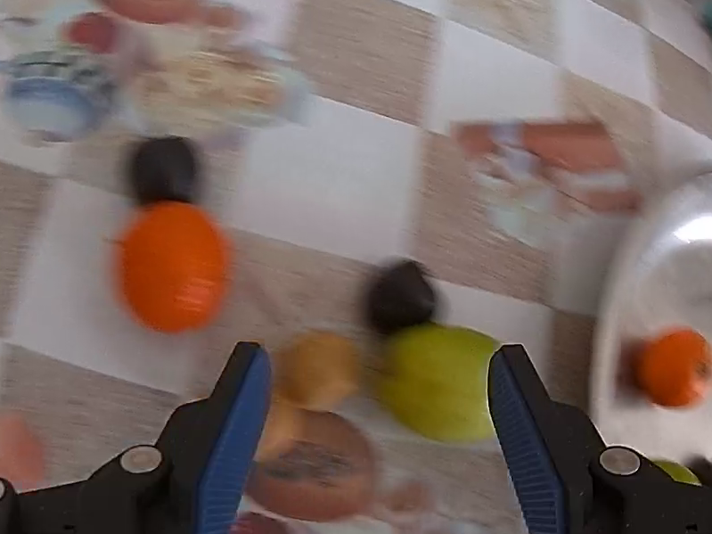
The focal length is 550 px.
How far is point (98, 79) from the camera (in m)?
0.190
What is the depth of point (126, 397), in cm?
16.0
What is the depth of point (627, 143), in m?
0.260
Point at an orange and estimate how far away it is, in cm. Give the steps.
Position in the image: (174, 257)
Edges: (172, 201), (172, 332)
Size in pixels = 332 - 201 = 131 px
True size: about 3.8 cm
Distance from the camera = focal length * true size / size in pixels = 550 * 3.8 / 131 = 16.0 cm
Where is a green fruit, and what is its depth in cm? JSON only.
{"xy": [436, 377], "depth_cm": 16.0}
